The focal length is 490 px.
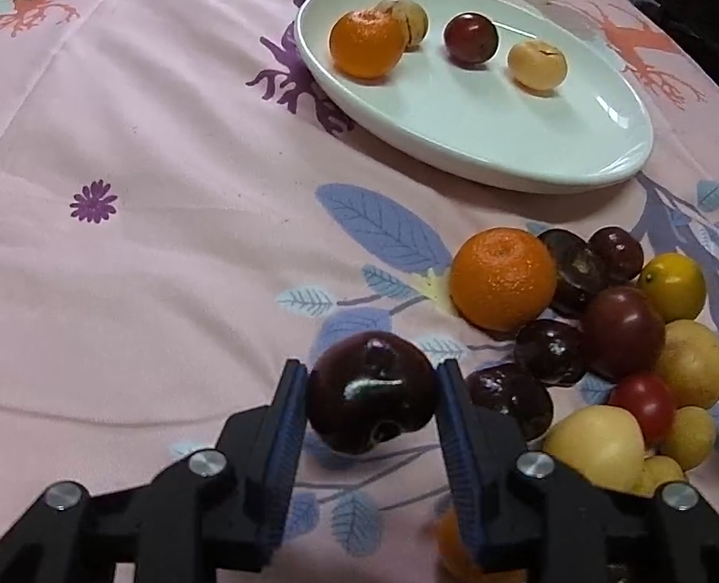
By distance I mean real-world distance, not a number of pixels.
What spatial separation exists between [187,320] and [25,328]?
72 millimetres

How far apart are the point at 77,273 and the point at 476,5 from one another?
0.376m

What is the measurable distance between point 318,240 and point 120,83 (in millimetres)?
177

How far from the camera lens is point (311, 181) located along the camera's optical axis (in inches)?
9.41

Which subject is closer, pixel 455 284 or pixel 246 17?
pixel 455 284

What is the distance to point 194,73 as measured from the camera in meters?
0.278

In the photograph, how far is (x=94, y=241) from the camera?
0.647ft

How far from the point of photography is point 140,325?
17.9cm

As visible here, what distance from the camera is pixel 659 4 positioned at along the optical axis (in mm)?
996

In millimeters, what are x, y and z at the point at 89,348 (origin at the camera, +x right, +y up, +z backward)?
(-105, -24, -169)

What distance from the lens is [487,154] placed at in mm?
269

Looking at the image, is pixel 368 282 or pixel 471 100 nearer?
pixel 368 282

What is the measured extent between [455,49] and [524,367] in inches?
9.51

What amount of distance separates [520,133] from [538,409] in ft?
0.646

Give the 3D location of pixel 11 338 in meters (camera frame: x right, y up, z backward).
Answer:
(-0.141, -0.023, -0.162)

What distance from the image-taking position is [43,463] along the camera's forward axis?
0.457 ft

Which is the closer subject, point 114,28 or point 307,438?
point 307,438

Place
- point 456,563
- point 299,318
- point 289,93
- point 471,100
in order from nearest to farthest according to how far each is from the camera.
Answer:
point 456,563, point 299,318, point 289,93, point 471,100

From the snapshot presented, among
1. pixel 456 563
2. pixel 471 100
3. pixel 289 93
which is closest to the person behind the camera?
pixel 456 563

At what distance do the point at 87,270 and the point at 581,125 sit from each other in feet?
1.063

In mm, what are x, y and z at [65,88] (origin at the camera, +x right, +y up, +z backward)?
(-189, 125, -251)

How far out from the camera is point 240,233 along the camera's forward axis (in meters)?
0.213

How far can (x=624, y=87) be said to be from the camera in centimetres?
31.6
